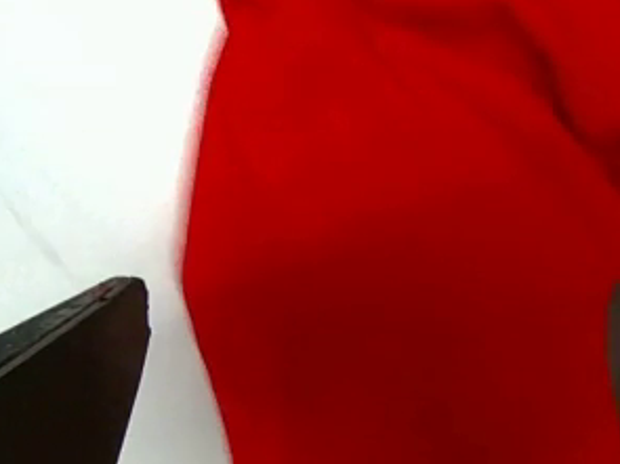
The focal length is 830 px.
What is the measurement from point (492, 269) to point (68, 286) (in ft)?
0.518

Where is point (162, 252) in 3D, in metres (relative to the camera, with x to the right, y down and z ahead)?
(-0.054, 0.008, 0.315)

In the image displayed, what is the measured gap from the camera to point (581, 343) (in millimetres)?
298

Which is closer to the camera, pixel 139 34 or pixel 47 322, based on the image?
pixel 47 322

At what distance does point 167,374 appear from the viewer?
0.322 m

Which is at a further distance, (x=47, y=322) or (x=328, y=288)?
(x=328, y=288)

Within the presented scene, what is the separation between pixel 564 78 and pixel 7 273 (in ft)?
0.710

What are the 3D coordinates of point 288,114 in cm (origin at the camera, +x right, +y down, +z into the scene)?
(-0.7, -4.2, 29.7)

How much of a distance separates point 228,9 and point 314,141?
5.6 centimetres

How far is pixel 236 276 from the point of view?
1.003 ft

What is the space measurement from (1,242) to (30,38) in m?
0.076

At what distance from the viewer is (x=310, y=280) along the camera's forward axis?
0.994ft

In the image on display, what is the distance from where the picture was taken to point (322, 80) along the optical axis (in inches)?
11.62

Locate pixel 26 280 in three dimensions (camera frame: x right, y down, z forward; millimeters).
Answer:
(-104, 18, 320)

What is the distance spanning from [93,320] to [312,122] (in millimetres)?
177

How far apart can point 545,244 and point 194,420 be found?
149 millimetres

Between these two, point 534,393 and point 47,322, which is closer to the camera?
point 47,322

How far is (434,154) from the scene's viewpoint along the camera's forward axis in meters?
0.293

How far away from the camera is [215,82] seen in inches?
11.83

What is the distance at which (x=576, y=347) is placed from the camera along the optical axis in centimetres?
29.8

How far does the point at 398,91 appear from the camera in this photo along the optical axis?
29.2 centimetres
